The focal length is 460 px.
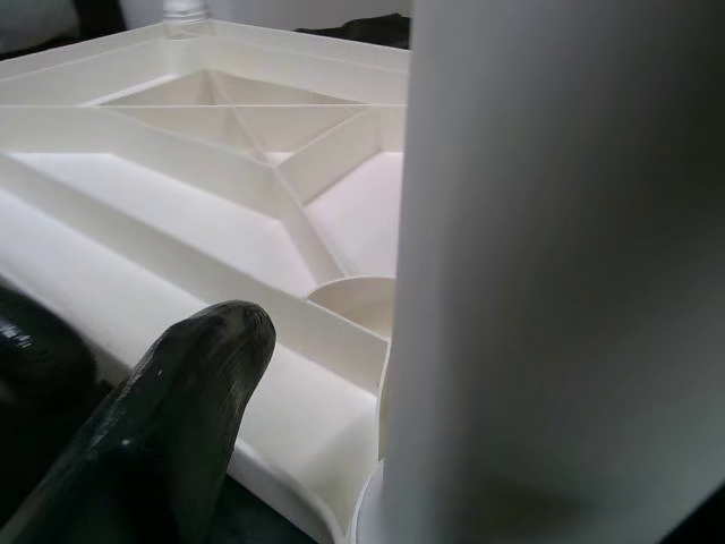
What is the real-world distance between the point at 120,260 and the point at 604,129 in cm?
18.4

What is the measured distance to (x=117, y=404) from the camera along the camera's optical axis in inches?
2.41

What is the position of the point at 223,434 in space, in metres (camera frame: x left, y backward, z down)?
(0.021, -0.070, 0.026)

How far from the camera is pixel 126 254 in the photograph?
0.599ft

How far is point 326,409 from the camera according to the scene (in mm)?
132

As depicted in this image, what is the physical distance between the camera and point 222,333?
3.05 inches

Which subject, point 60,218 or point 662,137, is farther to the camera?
point 60,218

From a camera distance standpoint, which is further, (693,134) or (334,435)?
(334,435)

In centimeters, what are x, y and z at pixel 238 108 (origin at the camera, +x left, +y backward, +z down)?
(7.1, -25.9, -8.9)

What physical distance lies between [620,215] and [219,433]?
0.061 meters

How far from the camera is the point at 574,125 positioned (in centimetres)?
4.5

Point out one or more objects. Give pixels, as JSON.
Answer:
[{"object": "leg", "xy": [555, 272]}]

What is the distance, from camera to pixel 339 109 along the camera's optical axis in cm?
25.6

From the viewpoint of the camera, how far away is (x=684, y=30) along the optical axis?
0.038 metres

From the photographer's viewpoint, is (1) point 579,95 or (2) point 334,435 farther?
(2) point 334,435

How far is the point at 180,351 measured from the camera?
0.229ft

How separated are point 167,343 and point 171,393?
12mm
